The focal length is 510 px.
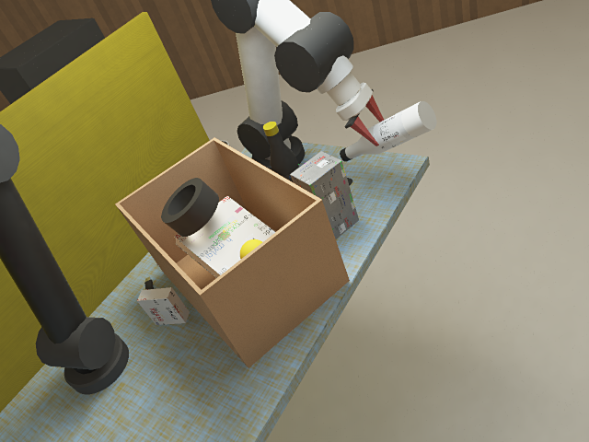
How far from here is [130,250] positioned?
59.20 inches

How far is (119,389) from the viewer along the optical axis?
38.85 inches

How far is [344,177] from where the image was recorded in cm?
104.5

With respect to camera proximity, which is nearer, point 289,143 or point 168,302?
point 168,302

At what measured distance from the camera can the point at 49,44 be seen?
203.5 cm

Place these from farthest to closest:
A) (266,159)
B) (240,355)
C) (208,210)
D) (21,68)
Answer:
1. (21,68)
2. (266,159)
3. (208,210)
4. (240,355)

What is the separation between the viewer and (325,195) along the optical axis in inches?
40.60

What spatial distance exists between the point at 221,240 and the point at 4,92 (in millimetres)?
1652

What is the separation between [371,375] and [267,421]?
108.2 cm

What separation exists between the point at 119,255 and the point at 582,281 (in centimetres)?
163.2

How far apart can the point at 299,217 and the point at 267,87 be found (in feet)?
1.459

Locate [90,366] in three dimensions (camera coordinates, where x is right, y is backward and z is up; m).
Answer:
(-0.380, -0.945, -0.271)

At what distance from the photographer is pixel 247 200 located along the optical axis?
1215 mm

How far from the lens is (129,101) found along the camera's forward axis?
4.623ft

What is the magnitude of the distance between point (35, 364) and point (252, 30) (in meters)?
1.005

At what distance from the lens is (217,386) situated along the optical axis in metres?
0.925

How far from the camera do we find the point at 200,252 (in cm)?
100.5

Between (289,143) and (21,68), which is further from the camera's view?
(21,68)

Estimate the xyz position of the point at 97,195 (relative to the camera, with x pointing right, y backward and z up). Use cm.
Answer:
(-53.8, -138.0, 6.9)

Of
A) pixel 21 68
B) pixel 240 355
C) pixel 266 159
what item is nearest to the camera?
pixel 240 355

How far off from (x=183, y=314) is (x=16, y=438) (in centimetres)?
38.6

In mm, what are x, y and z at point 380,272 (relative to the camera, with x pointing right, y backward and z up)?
(372, -2188, -221)
